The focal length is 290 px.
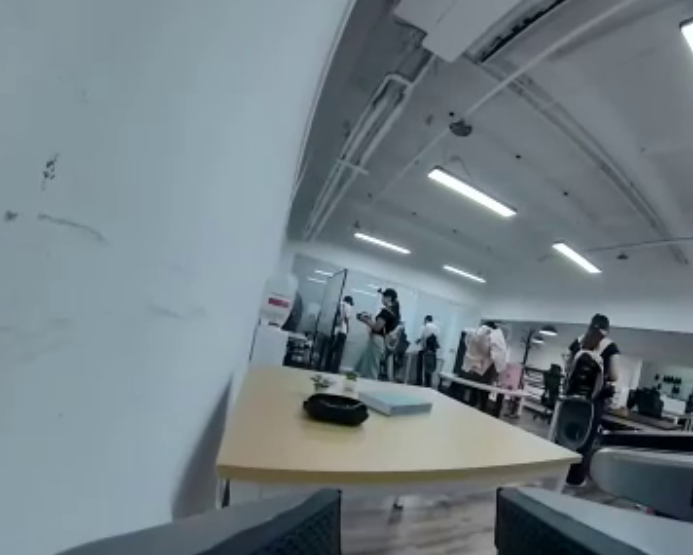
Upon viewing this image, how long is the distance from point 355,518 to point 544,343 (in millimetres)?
5146

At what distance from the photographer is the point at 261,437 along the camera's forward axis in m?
0.543

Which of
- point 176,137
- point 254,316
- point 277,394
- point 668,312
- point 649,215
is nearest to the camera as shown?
point 176,137

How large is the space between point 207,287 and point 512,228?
5753mm

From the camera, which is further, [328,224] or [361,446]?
[328,224]

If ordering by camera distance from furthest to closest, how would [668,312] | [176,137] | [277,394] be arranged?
[668,312]
[277,394]
[176,137]

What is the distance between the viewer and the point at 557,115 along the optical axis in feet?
7.274

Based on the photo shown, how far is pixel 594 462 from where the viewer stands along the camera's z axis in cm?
10.8

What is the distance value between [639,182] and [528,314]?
314.3 centimetres

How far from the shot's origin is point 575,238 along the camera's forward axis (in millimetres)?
4472

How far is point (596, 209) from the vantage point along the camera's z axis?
3525 mm

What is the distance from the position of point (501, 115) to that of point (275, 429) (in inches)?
143.79

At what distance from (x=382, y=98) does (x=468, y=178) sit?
2.494 metres

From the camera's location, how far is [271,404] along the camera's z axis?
2.568 feet

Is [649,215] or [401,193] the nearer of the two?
[649,215]

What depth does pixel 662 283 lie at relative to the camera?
11.419ft

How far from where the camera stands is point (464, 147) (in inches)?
143.32

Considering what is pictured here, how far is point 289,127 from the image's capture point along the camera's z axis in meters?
1.159

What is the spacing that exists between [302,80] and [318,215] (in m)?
4.105

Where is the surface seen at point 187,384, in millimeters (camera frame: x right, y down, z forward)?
(-297, 180, 505)

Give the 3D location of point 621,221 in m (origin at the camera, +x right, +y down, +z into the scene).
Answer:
(4.181, -1.146, 3.413)

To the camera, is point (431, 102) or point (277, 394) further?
point (431, 102)

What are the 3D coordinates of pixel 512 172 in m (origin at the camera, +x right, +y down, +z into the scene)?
(2.240, -1.590, 3.715)
